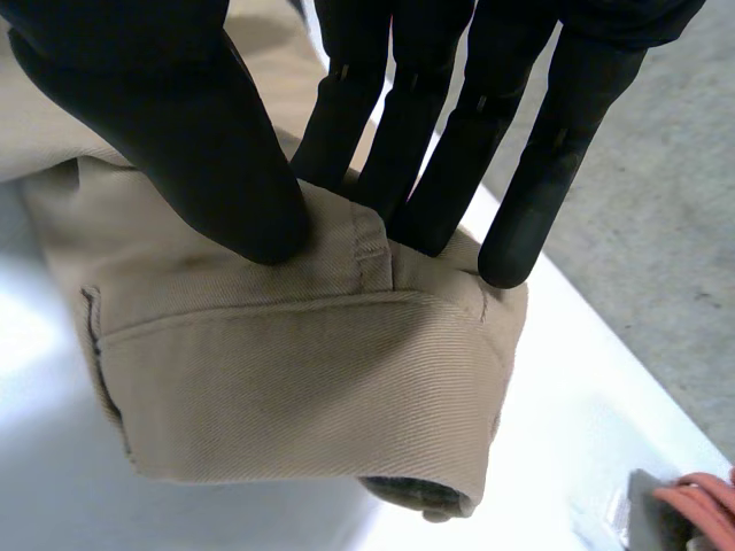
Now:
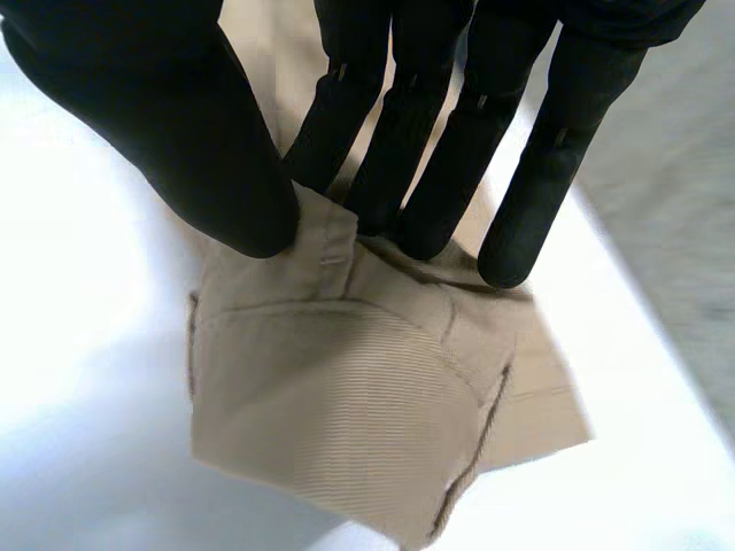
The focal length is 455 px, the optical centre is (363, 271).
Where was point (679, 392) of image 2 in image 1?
[547, 275]
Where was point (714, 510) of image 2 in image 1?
[598, 370]
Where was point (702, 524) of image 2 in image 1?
[591, 385]
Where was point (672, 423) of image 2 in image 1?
[548, 303]
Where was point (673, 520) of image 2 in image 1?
[569, 390]
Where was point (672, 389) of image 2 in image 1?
[541, 274]
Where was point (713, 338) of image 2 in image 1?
[564, 218]
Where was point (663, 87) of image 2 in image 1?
out of view
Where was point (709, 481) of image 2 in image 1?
[588, 347]
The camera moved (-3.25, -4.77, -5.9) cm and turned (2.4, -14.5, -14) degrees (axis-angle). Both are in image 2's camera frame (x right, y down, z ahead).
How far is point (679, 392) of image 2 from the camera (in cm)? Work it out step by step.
Match in image 1: (547, 275)
Lens distortion: small
Without the rotation = (547, 275) rotated by (-2.4, 14.5, 14) degrees = (689, 363)
Parallax in y = 363 - 392 = -29 px
Pixels from centre = 363 - 271 = 92 px
Depth = (focal length * move down - pixels from centre * move ahead) / parallax = (455 * (-4.77) - 92 * (-5.9)) / (-29) = (-2170.35 - (-542.8)) / (-29) = -1627.55 / (-29) = 56.1 cm
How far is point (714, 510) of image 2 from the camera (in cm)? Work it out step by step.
Match in image 1: (598, 370)
Lens distortion: small
Without the rotation = (598, 370) rotated by (-2.4, 14.5, 14) degrees = (731, 491)
Parallax in y = 491 - 510 = -19 px
Pixels from centre = 491 - 271 = 220 px
Depth = (focal length * move down - pixels from centre * move ahead) / parallax = (455 * (-4.77) - 220 * (-5.9)) / (-19) = (-2170.35 - (-1298)) / (-19) = -872.35 / (-19) = 45.9 cm
